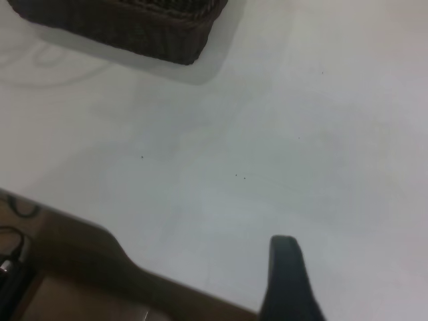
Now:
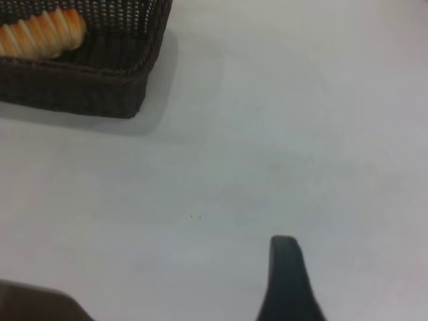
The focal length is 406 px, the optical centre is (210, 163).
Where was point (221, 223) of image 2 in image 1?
[265, 186]
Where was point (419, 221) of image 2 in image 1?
out of view
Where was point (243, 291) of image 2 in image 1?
hidden
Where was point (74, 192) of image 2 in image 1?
[124, 132]
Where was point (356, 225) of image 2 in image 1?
[407, 211]
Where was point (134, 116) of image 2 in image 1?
[192, 62]
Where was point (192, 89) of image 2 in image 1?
[257, 42]
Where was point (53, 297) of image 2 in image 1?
[94, 231]
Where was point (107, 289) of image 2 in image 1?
[145, 232]
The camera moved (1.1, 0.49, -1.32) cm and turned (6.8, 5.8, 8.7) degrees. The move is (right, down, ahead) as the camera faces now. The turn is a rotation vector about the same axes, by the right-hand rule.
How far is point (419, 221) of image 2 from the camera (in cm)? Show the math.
Same point in image 1: out of view, so can't triangulate
Depth ≈ 48.2 cm
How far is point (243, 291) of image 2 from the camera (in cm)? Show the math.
Same point in image 1: hidden, so can't triangulate
Depth ≈ 42.7 cm
